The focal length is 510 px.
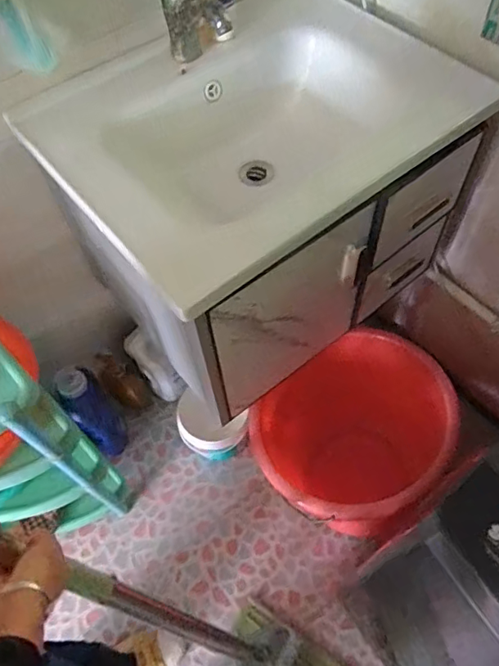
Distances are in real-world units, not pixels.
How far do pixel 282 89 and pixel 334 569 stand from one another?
1.01 metres

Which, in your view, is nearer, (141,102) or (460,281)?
(141,102)

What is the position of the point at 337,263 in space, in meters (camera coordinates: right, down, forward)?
(0.137, -0.107, 0.796)

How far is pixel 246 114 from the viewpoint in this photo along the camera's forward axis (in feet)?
2.83

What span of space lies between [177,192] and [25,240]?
1.103 ft

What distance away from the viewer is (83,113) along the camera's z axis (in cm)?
77.9

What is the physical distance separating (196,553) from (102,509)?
0.804 ft

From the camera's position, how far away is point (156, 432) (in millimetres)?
1378

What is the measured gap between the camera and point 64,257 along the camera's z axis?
106.7 cm

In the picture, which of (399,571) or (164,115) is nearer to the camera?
(164,115)

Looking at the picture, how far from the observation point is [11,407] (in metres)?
0.74

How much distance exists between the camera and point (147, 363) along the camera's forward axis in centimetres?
124.1

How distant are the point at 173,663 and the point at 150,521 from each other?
0.30 m

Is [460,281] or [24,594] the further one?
[460,281]

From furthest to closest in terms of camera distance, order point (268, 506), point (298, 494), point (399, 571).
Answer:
point (268, 506)
point (399, 571)
point (298, 494)

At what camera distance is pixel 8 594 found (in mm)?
440

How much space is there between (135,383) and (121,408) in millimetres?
102

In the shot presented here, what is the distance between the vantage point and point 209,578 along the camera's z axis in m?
1.19

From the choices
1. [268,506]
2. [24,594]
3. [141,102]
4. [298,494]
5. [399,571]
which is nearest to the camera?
[24,594]

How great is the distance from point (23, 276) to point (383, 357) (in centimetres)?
76.1

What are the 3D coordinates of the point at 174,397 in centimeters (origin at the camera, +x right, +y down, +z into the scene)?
(-19.6, 16.9, 135.6)

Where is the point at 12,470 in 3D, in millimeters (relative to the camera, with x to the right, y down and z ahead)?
(-394, 230, 867)

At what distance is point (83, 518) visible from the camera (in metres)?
1.18
